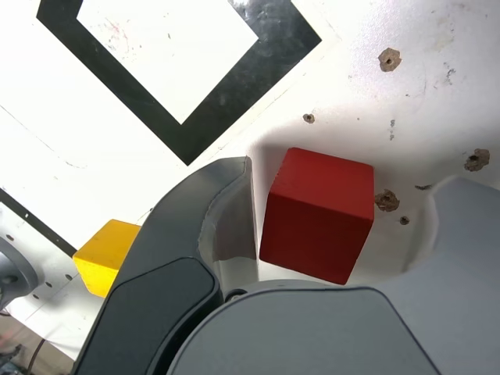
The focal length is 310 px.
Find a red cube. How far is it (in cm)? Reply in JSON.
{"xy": [318, 212], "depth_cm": 11.5}
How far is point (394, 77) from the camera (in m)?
0.118
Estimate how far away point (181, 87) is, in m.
0.150
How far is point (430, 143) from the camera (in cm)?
12.7
